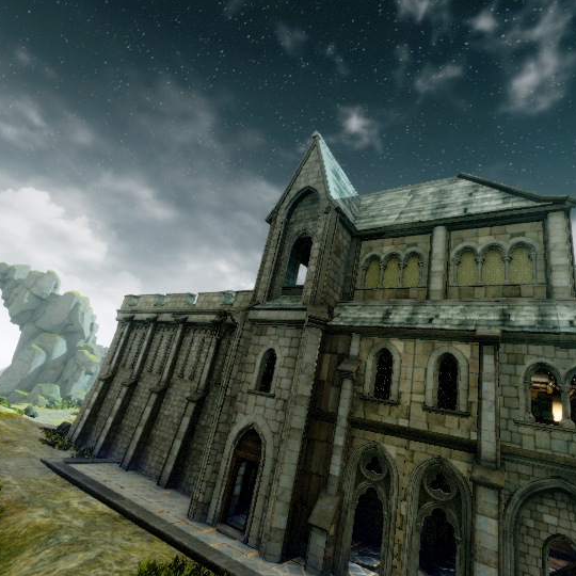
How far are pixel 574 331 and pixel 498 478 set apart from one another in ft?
16.0

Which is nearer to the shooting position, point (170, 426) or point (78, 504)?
point (78, 504)

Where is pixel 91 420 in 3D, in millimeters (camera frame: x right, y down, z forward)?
(-13210, 8972, 23535)

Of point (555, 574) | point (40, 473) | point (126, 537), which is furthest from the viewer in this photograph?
point (40, 473)

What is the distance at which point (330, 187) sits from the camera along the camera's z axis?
17.0m

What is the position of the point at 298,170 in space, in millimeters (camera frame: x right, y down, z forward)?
(598, -6470, 18757)

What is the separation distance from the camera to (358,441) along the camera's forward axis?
40.8ft

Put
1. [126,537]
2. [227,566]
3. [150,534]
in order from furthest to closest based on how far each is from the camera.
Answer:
[150,534], [126,537], [227,566]

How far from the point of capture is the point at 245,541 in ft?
40.7

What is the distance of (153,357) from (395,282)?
22.0 metres

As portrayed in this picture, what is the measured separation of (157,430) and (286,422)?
10764 mm

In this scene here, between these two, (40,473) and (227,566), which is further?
(40,473)

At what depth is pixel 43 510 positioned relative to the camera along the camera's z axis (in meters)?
12.4

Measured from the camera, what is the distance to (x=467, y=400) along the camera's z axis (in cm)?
1100

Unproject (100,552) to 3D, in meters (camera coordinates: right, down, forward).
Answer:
(-4.97, 7.05, 9.31)

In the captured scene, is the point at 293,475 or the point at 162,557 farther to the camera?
the point at 293,475

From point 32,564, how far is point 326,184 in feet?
55.9

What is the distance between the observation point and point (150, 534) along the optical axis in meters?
12.0

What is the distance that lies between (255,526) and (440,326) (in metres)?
9.83

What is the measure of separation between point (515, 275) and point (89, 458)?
96.1ft

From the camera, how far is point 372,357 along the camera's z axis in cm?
1335

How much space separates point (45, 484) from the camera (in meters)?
14.9

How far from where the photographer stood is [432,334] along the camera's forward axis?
12.3 metres
